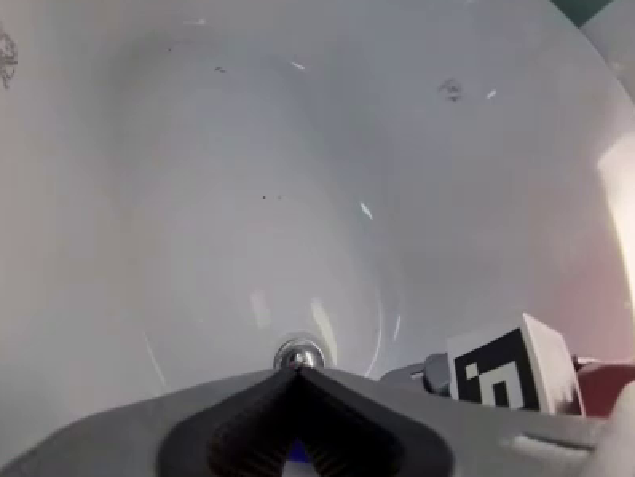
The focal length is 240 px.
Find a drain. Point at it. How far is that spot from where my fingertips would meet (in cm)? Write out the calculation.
Where the fingertips would meet: pixel (314, 363), depth ≈ 11.0 cm
Drain: pixel (300, 353), depth ≈ 29.9 cm
Ahead = object depth − fingertip depth = 29.9 − 11.0 = 18.9 cm
Right of the fingertips ≈ -0.5 cm
Down from the fingertips ≈ 7.7 cm
Total distance = √(ahead² + right² + down²) = √(18.9² + (-0.5)² + 7.7²) = 20.4 cm
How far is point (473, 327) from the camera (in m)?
0.270
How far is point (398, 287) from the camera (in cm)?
34.4
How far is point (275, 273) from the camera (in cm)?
32.1
